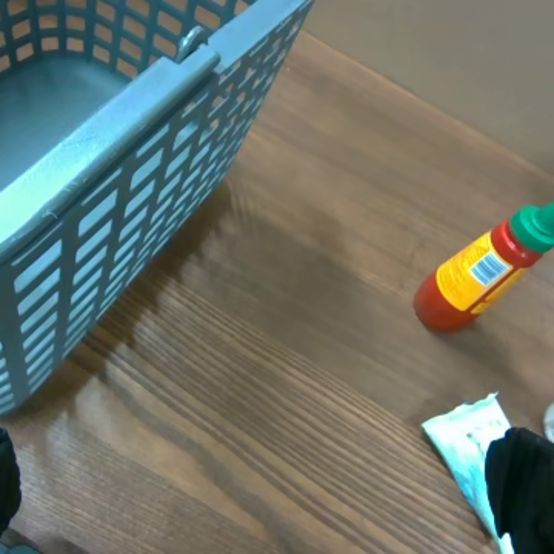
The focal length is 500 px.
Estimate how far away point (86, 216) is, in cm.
19.4
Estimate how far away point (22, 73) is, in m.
0.497
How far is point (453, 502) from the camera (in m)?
0.423
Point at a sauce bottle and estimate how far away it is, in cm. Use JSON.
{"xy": [479, 274], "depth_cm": 44.2}
